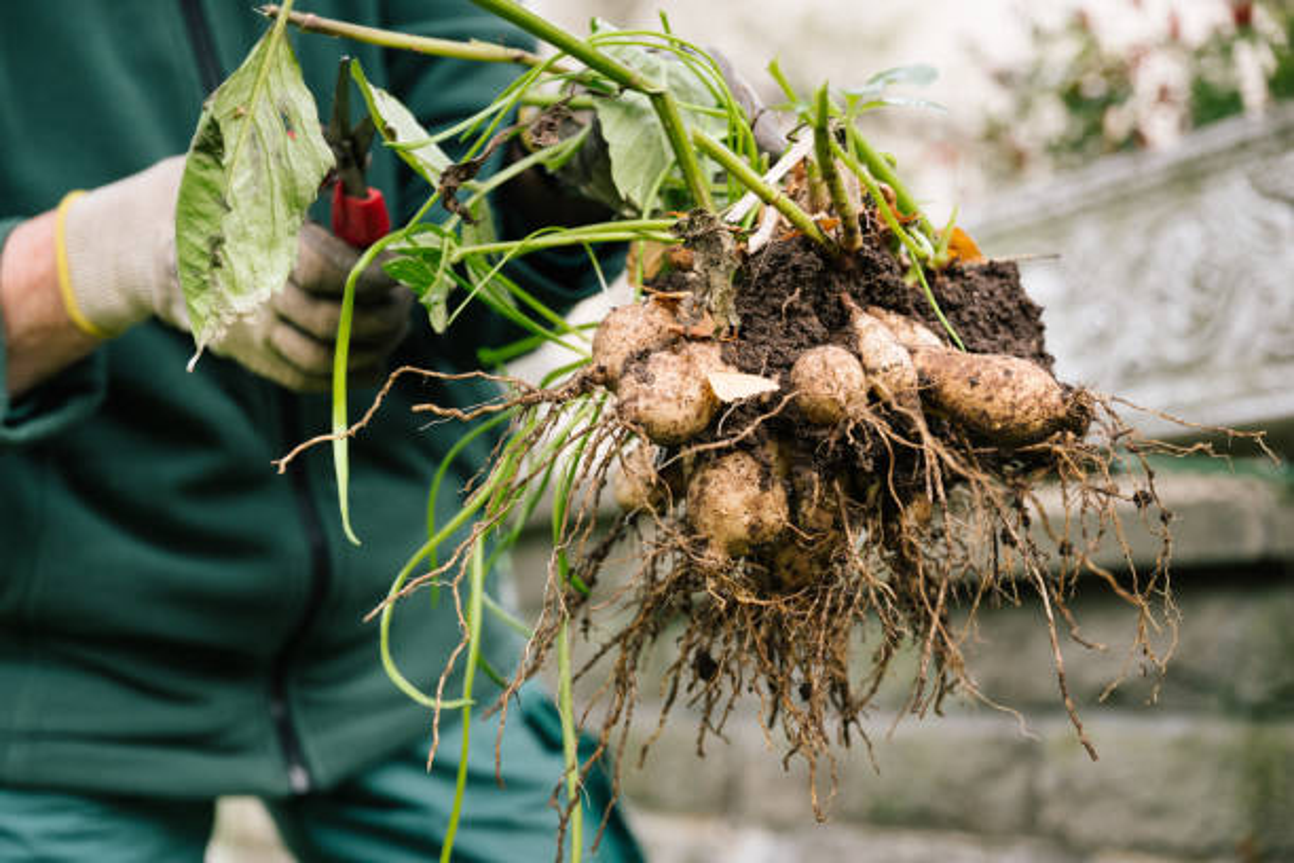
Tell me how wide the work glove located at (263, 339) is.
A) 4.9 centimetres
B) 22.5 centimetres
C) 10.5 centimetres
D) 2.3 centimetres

C

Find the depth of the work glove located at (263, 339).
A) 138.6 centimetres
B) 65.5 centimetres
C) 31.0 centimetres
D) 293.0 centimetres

B

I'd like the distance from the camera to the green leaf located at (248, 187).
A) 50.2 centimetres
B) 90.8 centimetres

A

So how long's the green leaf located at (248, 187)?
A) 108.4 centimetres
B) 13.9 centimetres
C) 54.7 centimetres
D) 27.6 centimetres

B

